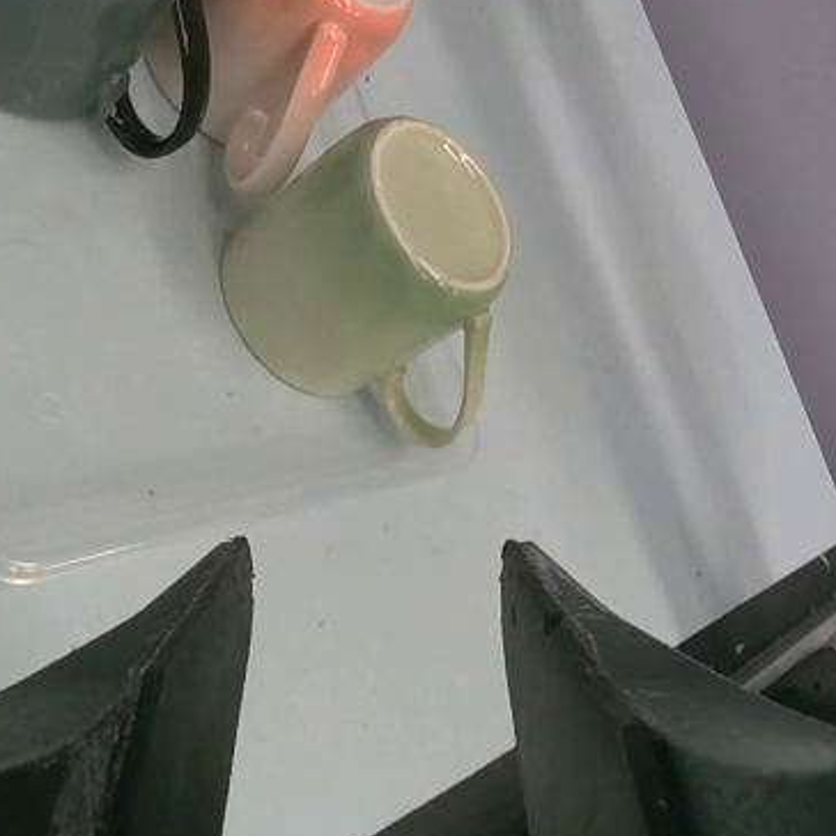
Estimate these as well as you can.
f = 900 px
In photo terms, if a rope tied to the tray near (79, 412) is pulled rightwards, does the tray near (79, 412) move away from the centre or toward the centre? Toward the centre.
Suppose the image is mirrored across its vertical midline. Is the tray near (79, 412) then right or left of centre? Right.
